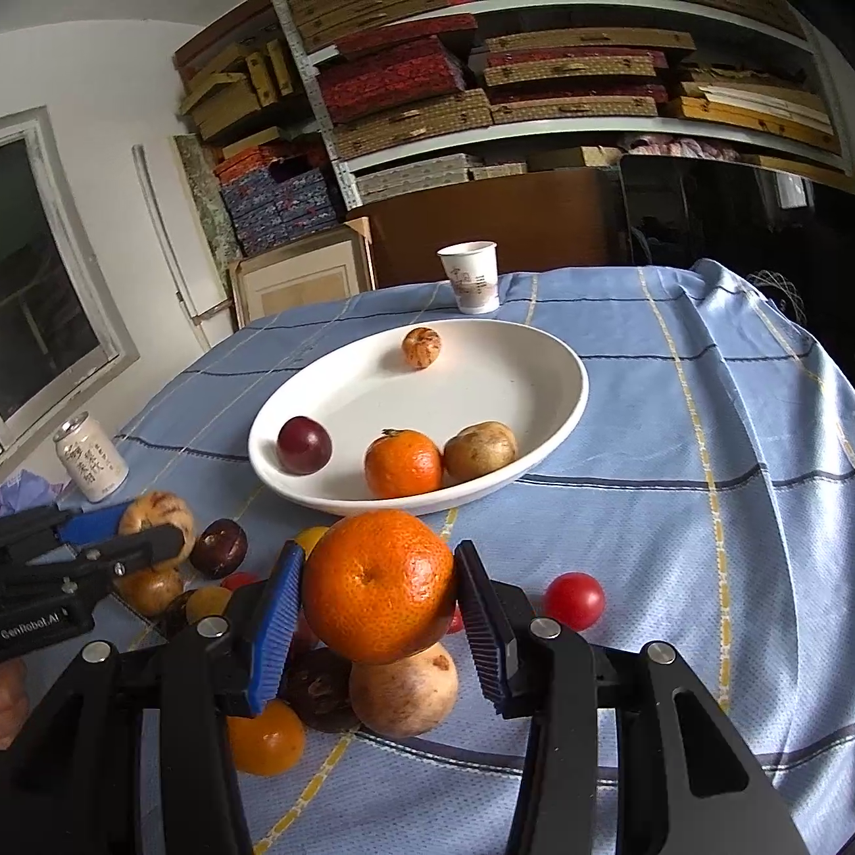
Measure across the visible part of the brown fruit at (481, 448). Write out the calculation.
Actual span ≈ 4.2 cm
Edges: (444, 463), (514, 436)
Apparent span = √((514 - 444)² + (463 - 436)²) = 75 px
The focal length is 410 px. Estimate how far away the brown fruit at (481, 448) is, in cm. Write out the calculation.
Distance = focal length × actual span / apparent span = 410 × 4.2 / 75 = 23.0 cm
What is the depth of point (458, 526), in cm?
22.5
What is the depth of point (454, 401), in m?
0.33
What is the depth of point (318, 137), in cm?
137.1
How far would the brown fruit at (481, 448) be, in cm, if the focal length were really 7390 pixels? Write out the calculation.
Distance = focal length × actual span / apparent span = 7390 × 4.2 / 75 = 413.8 cm
